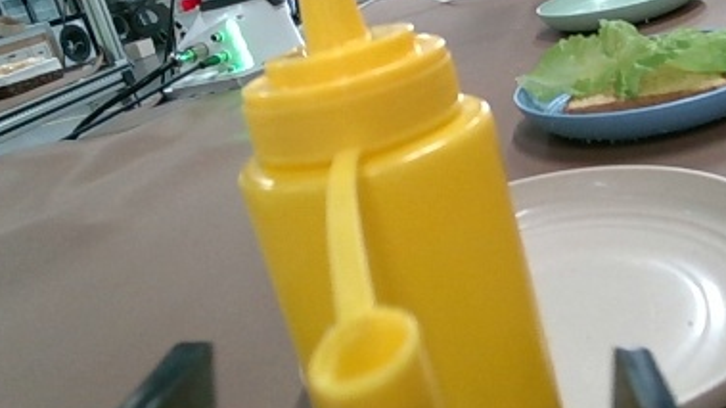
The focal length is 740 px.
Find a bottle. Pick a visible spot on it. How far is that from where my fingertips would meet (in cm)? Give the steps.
Where the fingertips would meet: pixel (419, 366), depth ≈ 16.4 cm
Bottle: pixel (426, 288), depth ≈ 11.4 cm
Forward = object depth - fingertip depth = 11.4 - 16.4 = -5.0 cm
Right of the fingertips ≈ 0.4 cm
Down from the fingertips ≈ -3.0 cm
Distance = √(forward² + right² + down²) = √((-5.0)² + 0.4² + (-3.0)²) = 5.8 cm
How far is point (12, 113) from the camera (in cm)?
169.8
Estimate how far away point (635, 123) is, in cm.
46.2
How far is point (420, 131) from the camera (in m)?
0.116
